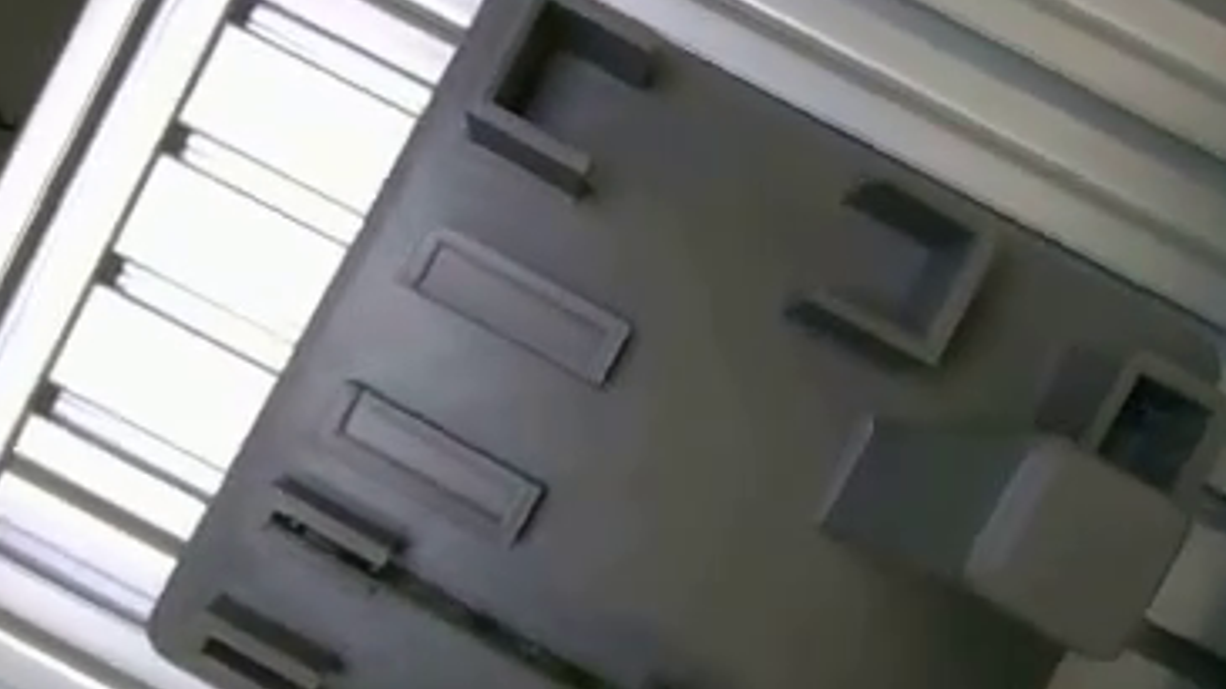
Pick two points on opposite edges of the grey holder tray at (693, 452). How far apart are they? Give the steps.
Physical size ≈ 21.6 cm
Opposite edges: (327, 299), (1042, 686)
Size in the image = √((1042 − 327)² + (686 − 299)²) = 813 px
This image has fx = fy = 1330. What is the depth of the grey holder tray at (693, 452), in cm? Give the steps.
Distance = focal length × physical size ÷ size in the image = 1330 × 21.6 ÷ 813 = 35.3 cm
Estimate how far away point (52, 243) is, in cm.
36.5
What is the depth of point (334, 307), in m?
0.351
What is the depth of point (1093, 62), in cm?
35.1
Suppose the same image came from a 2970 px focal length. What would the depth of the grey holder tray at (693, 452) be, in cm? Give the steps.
Distance = focal length × physical size ÷ size in the image = 2970 × 21.6 ÷ 813 = 78.9 cm
